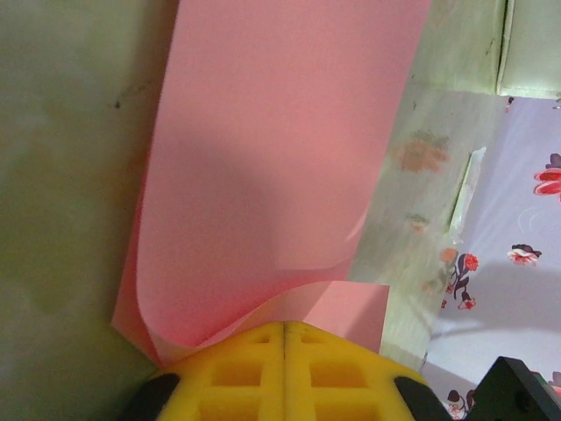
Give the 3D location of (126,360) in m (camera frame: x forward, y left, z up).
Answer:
(0.059, 0.027, -0.026)

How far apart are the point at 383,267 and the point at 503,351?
0.57 meters

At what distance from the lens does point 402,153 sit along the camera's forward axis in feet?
0.52

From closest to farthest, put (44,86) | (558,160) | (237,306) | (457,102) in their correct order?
(44,86) < (237,306) < (457,102) < (558,160)

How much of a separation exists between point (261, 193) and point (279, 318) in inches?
1.45

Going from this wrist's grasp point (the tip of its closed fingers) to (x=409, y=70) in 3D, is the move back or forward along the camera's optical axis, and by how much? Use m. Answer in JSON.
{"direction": "forward", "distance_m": 0.039}

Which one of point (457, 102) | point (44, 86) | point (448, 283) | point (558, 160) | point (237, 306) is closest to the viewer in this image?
point (44, 86)

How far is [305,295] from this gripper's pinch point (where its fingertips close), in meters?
0.009

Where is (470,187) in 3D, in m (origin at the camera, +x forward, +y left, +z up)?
(0.394, -0.218, 0.026)

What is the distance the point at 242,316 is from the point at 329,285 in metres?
0.04

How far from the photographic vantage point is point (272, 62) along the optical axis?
6.6 cm

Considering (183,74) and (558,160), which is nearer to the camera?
(183,74)

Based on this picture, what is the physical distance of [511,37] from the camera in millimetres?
300

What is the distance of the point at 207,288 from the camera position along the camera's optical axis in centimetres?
7.0

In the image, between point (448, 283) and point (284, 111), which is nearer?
point (284, 111)

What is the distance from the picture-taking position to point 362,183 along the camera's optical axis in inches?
4.72

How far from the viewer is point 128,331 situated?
58 mm

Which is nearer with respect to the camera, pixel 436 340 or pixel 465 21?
pixel 465 21

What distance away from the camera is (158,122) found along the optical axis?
0.167 ft

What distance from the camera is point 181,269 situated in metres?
0.06

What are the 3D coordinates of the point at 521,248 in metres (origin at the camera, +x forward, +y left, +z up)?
(0.588, -0.416, -0.066)

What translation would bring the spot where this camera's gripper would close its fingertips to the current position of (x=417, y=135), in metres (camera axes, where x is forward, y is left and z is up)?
(0.076, -0.067, 0.067)

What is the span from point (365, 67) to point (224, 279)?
0.07 meters

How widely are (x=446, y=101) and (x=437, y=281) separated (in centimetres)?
30.6

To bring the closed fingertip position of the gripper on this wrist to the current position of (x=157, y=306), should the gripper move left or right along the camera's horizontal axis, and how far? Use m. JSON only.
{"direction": "left", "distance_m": 0.023}

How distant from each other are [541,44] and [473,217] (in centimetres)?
39.2

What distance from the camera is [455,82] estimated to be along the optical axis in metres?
0.21
